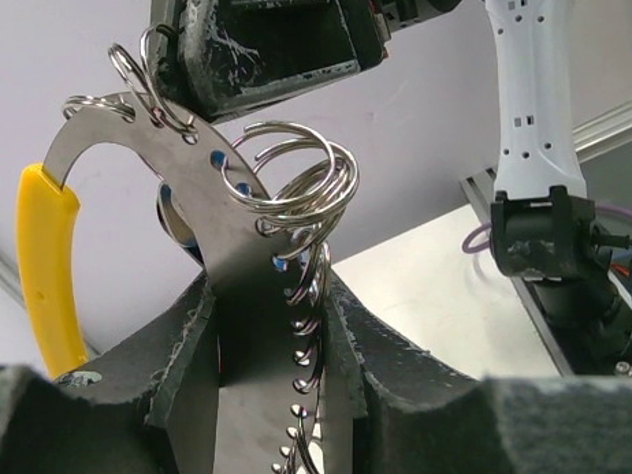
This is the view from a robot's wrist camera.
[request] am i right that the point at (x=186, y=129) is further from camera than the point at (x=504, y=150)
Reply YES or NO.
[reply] NO
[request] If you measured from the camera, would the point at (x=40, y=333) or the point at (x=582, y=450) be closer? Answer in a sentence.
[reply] Comparing how far the point at (x=40, y=333) and the point at (x=582, y=450) are from the camera, the nearer is the point at (x=582, y=450).
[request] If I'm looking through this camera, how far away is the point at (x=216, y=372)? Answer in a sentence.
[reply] The point at (x=216, y=372) has a depth from the camera of 113 mm.
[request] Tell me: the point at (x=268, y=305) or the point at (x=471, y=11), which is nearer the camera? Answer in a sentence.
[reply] In the depth comparison of the point at (x=268, y=305) and the point at (x=471, y=11), the closer one is the point at (x=268, y=305).
